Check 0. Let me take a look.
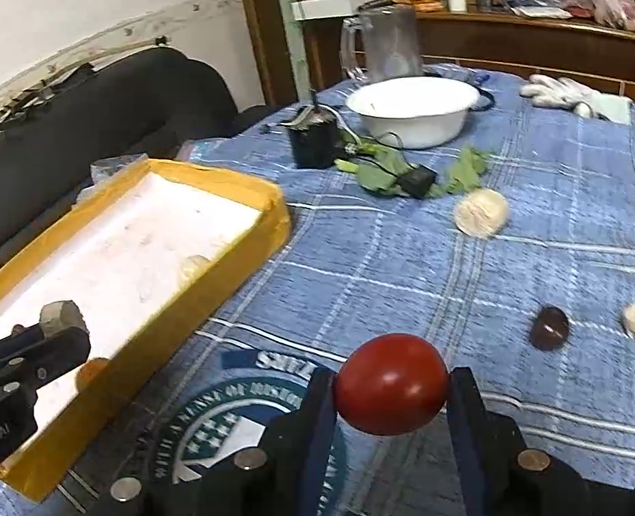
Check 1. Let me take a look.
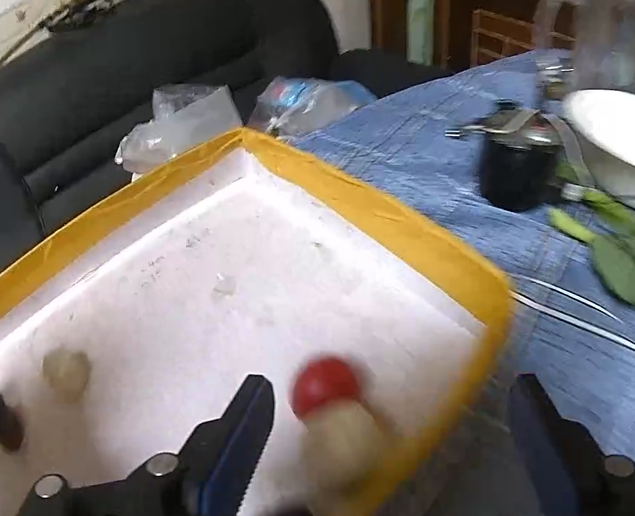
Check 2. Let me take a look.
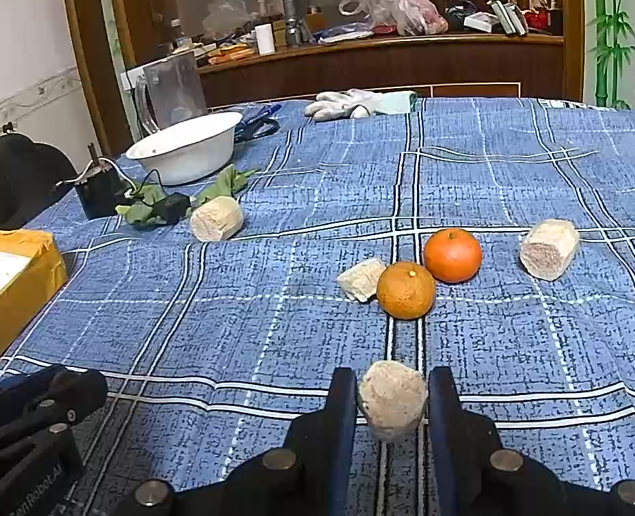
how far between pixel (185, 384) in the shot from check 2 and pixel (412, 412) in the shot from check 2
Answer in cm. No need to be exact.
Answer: 14
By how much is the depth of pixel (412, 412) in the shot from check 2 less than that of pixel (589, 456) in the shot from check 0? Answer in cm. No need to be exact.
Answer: 5
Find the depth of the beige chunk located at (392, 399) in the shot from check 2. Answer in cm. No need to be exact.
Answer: 11
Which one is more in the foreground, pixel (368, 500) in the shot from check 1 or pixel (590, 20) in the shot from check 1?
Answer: pixel (368, 500) in the shot from check 1
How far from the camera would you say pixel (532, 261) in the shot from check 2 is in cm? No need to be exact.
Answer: 23
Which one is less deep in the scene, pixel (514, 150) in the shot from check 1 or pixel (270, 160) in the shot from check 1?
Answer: pixel (514, 150) in the shot from check 1
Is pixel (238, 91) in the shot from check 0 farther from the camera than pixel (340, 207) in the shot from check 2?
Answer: Yes
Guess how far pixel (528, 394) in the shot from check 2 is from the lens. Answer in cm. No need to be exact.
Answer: 17
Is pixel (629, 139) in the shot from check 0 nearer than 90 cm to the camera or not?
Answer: Yes
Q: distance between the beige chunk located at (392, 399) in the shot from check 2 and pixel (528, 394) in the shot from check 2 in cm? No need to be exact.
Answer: 9
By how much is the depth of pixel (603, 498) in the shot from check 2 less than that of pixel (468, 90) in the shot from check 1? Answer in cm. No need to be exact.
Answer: 33
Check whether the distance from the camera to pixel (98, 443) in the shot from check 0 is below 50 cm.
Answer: Yes
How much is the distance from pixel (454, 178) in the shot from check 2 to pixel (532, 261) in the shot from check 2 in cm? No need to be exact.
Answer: 15
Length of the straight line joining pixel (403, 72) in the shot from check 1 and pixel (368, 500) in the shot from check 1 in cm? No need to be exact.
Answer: 105
